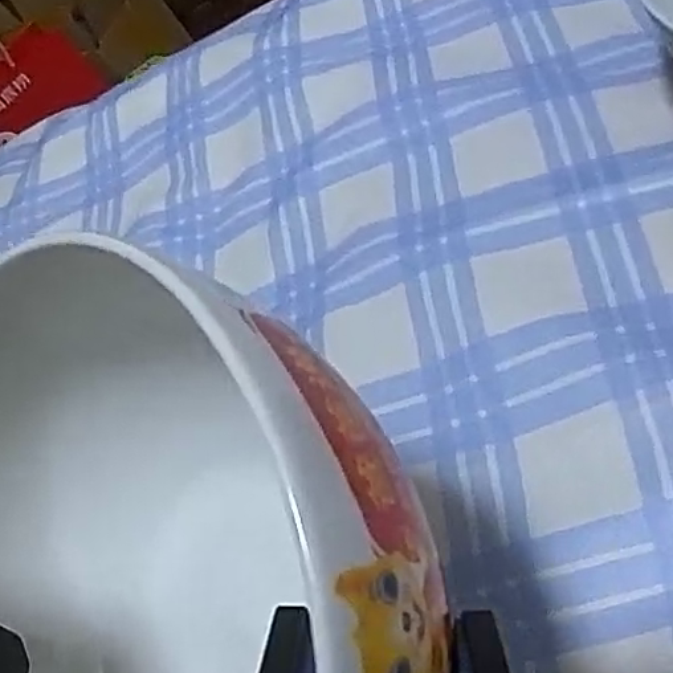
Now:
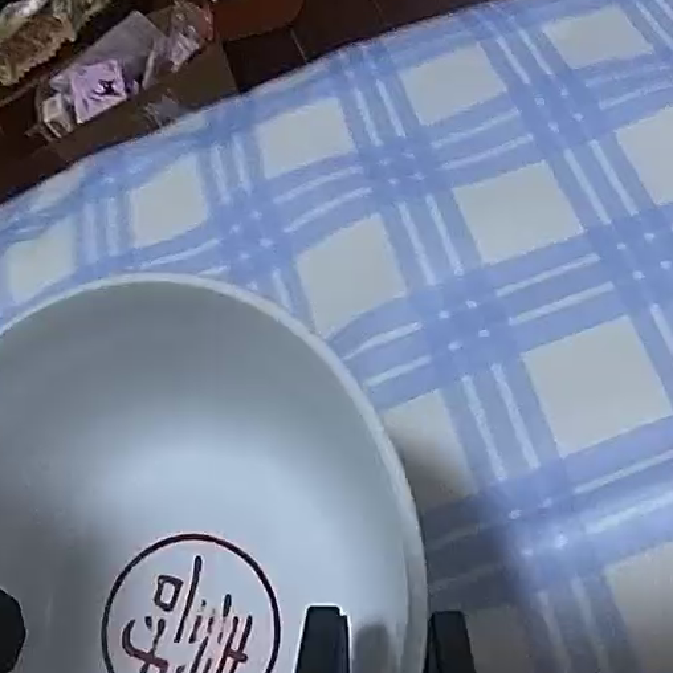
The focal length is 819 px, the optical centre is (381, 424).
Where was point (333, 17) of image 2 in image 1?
out of view
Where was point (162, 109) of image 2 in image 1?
out of view
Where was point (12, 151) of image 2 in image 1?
hidden
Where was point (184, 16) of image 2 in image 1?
out of view
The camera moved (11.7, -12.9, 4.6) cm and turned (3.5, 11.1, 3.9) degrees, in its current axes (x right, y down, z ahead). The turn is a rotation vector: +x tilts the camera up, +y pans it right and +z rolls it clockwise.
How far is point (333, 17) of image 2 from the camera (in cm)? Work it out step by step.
Match in image 1: out of view, so can't triangulate
Depth by eye ≈ 104.8 cm
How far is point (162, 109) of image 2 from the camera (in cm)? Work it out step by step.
Match in image 1: out of view, so can't triangulate
Depth by eye ≈ 91.4 cm
